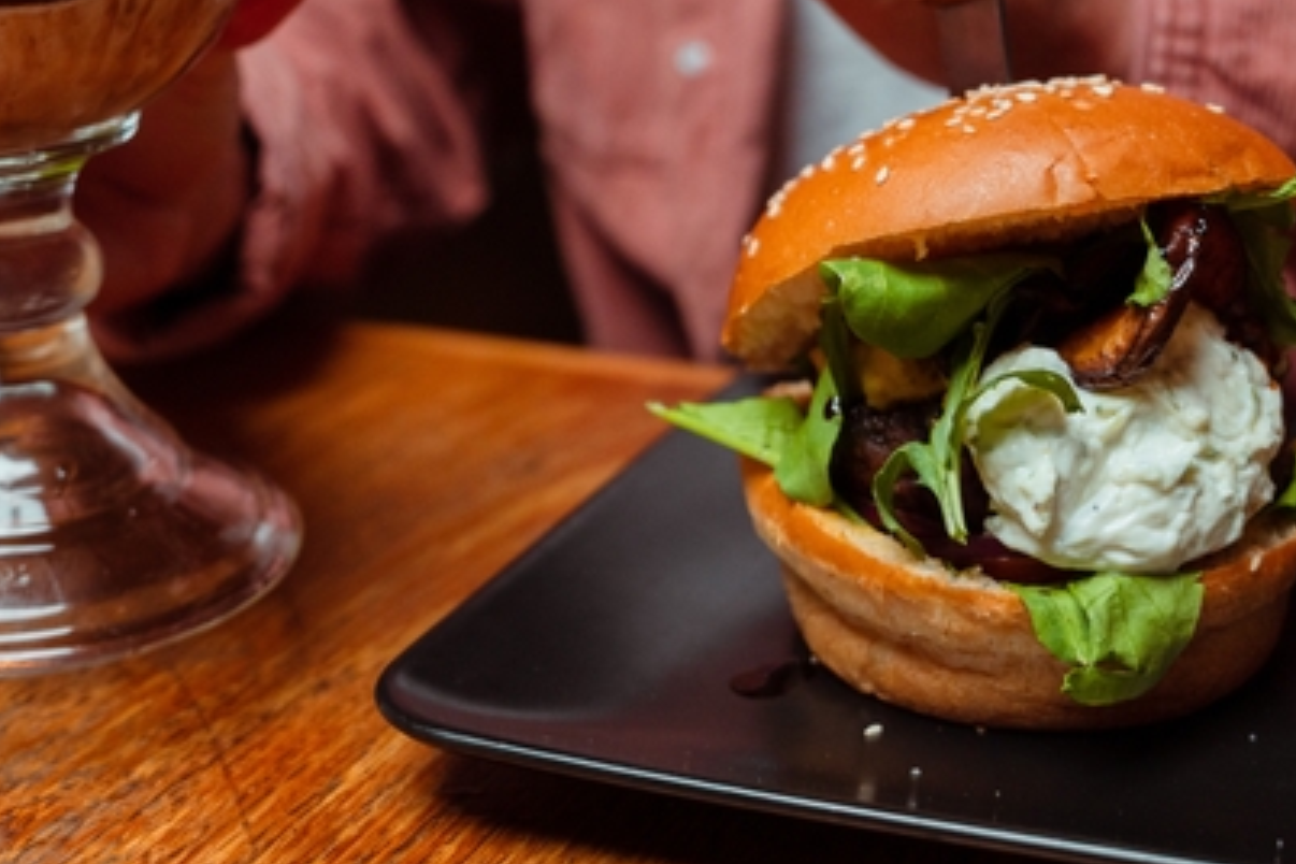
What's the depth to the hamburger located at (1039,404)? Tell me briefly.
Approximately 0.390 m.
